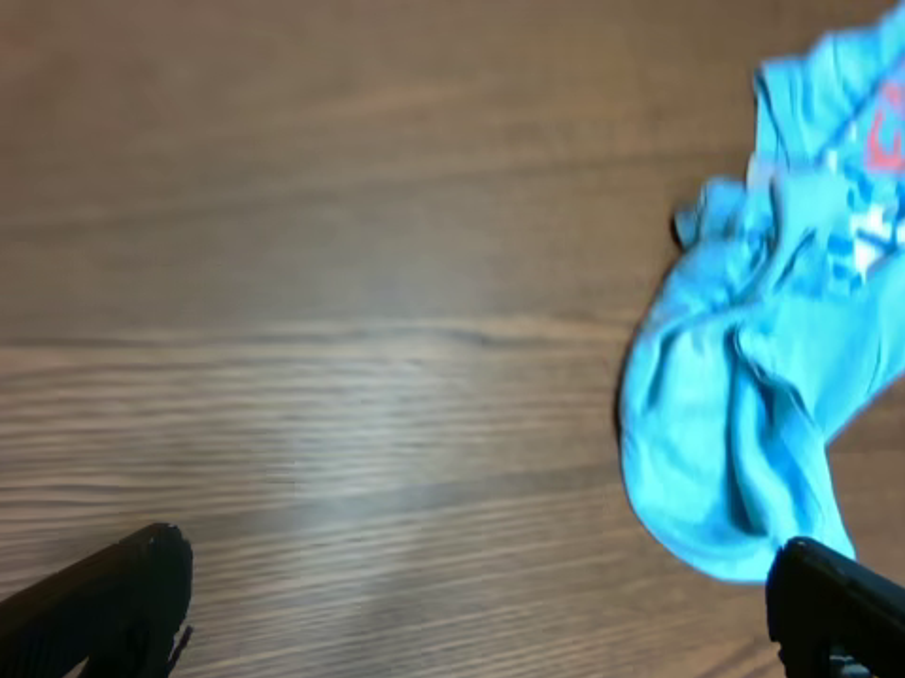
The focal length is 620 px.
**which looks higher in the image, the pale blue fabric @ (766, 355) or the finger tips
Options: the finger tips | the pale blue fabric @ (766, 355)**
the pale blue fabric @ (766, 355)

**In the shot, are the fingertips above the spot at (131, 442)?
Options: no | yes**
no

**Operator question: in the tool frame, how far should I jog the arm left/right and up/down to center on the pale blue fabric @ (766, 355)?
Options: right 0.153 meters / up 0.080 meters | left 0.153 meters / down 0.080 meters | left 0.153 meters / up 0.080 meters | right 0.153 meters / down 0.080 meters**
right 0.153 meters / down 0.080 meters

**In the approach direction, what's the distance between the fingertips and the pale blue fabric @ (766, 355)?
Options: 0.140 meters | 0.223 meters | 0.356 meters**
0.223 meters

